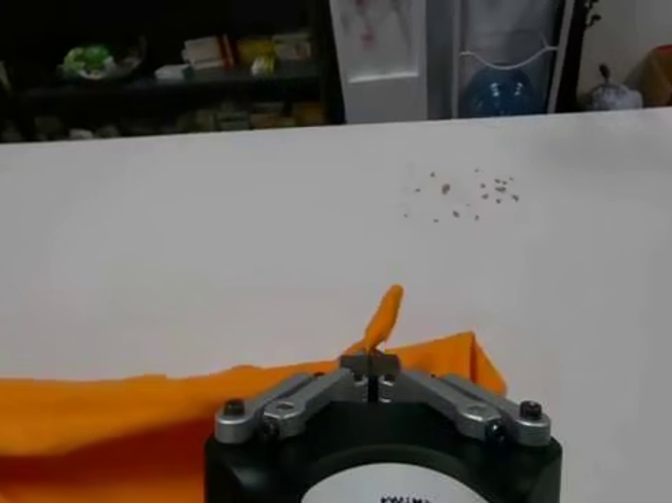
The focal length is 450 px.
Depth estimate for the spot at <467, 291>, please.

About 37.8 cm from the camera.

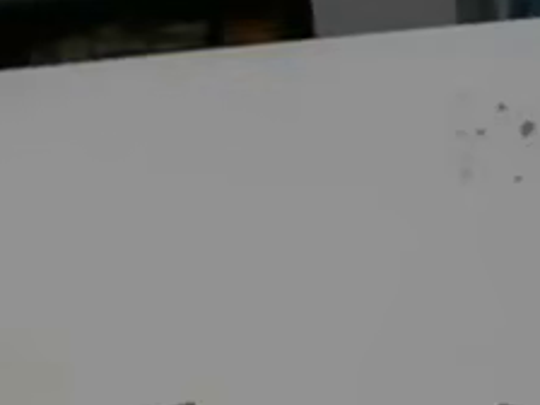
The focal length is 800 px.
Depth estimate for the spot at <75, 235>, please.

About 50.7 cm from the camera.

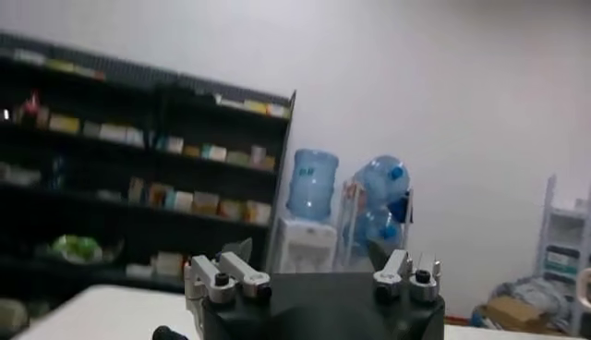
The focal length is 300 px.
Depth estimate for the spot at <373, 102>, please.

About 216.2 cm from the camera.

